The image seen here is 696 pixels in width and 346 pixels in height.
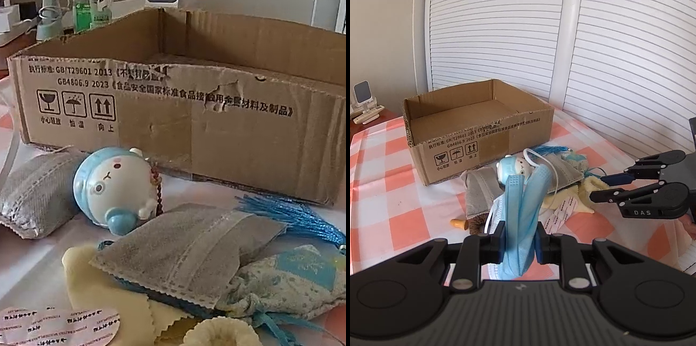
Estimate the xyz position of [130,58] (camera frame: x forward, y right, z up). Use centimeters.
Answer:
(47.6, -4.9, 12.9)

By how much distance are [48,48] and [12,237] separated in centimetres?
17.7

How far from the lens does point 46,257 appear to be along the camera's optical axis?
233 mm

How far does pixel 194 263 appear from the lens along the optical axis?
19.1 cm

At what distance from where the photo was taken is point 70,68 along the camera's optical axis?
29.4cm

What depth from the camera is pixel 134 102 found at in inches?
11.31

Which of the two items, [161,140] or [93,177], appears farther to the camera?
[161,140]

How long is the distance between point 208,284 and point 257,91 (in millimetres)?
121

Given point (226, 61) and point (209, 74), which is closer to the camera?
point (209, 74)

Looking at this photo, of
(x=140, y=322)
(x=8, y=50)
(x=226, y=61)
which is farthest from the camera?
(x=8, y=50)

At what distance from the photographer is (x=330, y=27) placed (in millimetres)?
1037

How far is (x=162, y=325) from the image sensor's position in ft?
0.59

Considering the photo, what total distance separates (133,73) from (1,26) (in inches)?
28.97

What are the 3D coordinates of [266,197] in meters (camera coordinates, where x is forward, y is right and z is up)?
(0.282, 0.061, -0.015)

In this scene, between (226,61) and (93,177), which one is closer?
(93,177)

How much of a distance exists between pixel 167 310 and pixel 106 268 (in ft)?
0.12

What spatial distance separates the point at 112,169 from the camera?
0.23 metres

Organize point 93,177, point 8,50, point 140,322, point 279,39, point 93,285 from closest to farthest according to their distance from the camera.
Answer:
1. point 140,322
2. point 93,285
3. point 93,177
4. point 279,39
5. point 8,50

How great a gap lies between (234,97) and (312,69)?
0.809 feet

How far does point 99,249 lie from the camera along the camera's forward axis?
8.67 inches

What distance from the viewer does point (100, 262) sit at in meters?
0.20

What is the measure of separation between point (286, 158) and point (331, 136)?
32mm

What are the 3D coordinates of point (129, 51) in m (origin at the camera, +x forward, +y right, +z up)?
(0.470, -0.050, 0.135)
